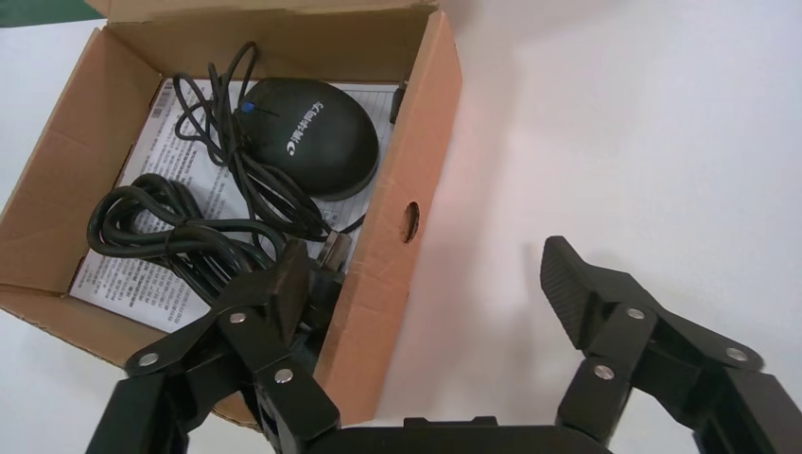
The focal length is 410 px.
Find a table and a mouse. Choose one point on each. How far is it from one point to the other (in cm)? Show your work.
Table: at (643, 141), depth ≈ 18.5 cm
Mouse: at (308, 137), depth ≈ 20.0 cm
Offset in the image plane ≈ 15.5 cm
Depth offset = 20.0 − 18.5 = 1.5 cm
Total distance = √(offset in the image plane² + depth offset²) = √(15.5² + 1.5²) = 15.6 cm
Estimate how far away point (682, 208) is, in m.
0.174
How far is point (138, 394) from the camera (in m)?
0.082
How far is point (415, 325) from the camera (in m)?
0.199
